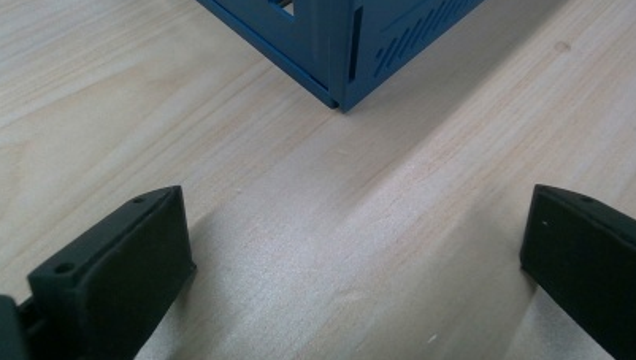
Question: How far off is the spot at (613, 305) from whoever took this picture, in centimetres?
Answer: 6.2 centimetres

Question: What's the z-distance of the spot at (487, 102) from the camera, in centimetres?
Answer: 12.2 centimetres

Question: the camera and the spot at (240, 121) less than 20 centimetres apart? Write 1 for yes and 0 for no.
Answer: 1

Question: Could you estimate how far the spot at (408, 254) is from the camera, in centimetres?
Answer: 9.8 centimetres

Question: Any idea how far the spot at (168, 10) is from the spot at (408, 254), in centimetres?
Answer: 13.7 centimetres

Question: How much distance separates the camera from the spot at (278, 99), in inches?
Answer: 4.8 inches

